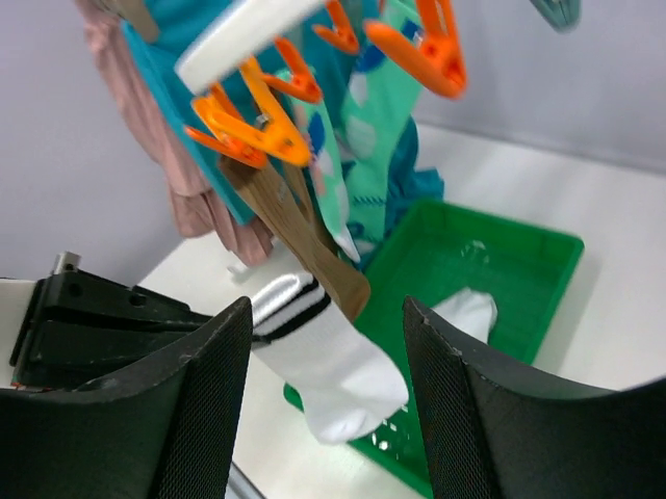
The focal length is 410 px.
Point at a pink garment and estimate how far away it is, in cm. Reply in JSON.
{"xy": [200, 212], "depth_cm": 52.0}
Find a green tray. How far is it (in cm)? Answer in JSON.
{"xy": [447, 248], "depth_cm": 64.2}
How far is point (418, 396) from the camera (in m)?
0.122
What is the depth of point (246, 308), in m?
0.136
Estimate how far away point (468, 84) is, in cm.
75.4
